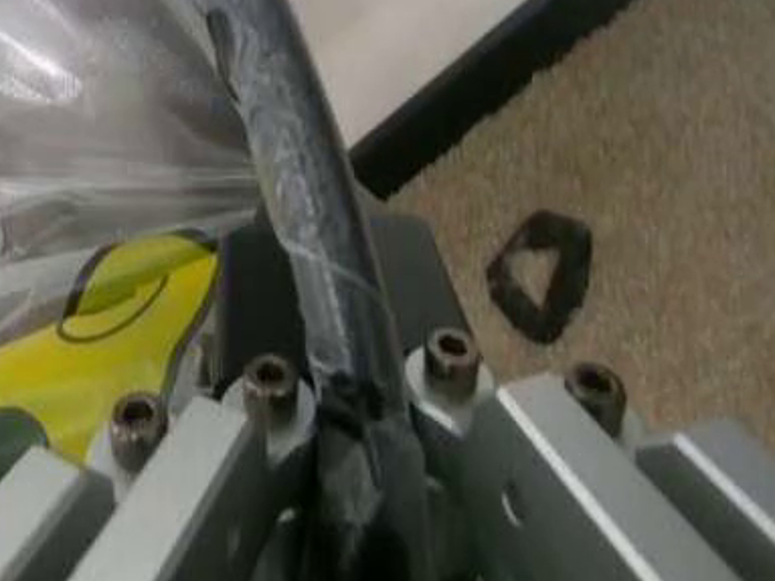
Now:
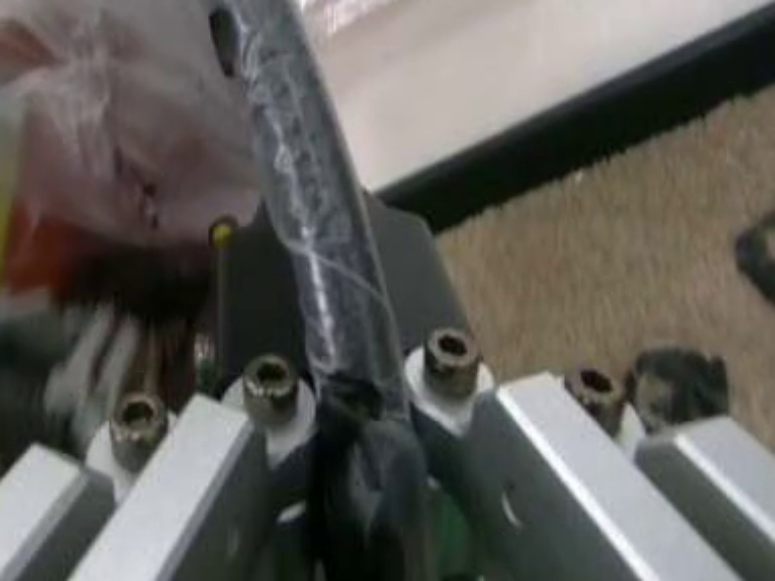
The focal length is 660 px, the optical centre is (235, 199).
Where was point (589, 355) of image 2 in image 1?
hidden
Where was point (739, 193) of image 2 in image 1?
[490, 217]
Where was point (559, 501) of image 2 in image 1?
on the gripper
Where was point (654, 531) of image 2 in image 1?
on the gripper
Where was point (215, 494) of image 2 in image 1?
on the gripper
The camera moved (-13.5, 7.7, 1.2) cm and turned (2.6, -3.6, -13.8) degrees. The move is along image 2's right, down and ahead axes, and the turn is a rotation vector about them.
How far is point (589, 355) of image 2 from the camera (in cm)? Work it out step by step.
In image 1: hidden, so can't triangulate
Estimated depth ≈ 42.3 cm
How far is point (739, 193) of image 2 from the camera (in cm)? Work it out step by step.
In image 1: (490, 217)
Lens distortion: small
With the camera's turn undone = (490, 217) rotated by (-2.6, 3.6, 13.8) degrees = (524, 315)
Parallax in x = 524 − 739 = -215 px
Pixels from centre = 524 − 235 = 289 px
Depth = (focal length × move right − pixels from centre × move ahead) ÷ parallax = (660 × (-13.5) − 289 × 1.2) ÷ (-215) = (-8910 − 346.8) ÷ (-215) = -9256.8 ÷ (-215) = 43.1 cm
